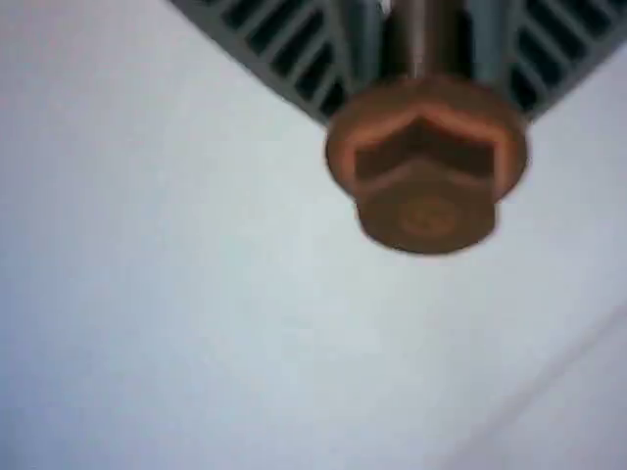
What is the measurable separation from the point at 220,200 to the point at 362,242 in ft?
0.251

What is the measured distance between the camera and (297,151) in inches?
8.48

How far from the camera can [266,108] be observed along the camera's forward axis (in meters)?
0.208

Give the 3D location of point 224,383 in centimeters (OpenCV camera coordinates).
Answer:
(-5.1, 8.6, 25.8)

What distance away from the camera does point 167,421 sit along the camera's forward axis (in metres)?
0.265

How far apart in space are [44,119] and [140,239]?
7.0 centimetres

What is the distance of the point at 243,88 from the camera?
0.205 m

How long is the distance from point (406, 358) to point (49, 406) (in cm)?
21.0

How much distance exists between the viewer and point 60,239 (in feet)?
0.742

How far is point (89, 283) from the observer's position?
0.235 meters

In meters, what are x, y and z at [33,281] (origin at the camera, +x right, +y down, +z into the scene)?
(-0.146, 0.025, 0.233)

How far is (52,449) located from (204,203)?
0.186 metres

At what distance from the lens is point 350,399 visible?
266 mm

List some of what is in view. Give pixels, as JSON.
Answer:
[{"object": "bolt", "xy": [427, 166]}]

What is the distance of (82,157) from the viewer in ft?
0.697
